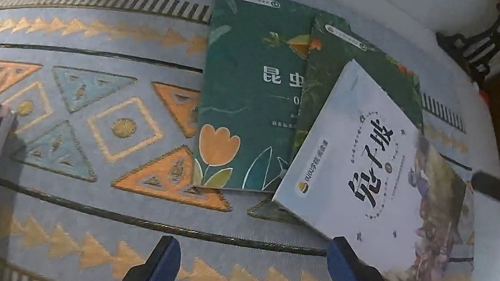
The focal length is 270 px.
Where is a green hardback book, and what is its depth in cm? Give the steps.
Location: (259, 36)
Endpoints: (203, 84), (298, 104)
Apparent size = √((298 - 203)² + (104 - 84)²) = 97 px
Actual size ≈ 8.3 cm
Distance from the camera = focal length × actual size / apparent size = 270 × 8.3 / 97 = 23.1 cm
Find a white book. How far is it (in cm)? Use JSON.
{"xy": [365, 178], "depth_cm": 21.1}
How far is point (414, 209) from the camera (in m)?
0.228
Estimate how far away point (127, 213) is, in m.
0.168
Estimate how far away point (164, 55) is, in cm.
20.6
